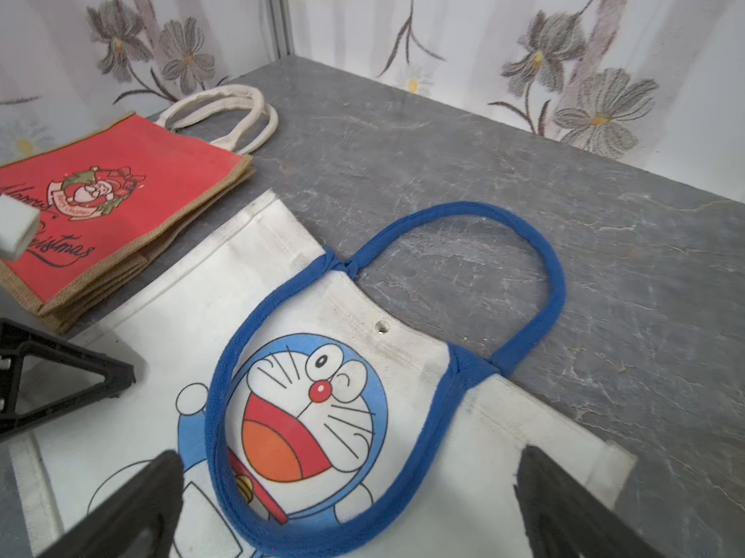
How does the arm need to move the fingertips, in the gripper frame, to reach the canvas bag at pixel column 457, row 540? In centimetres, please. Just the number. Count right and up and forward as positive. Answer: 6.4, -12.4, 4.9
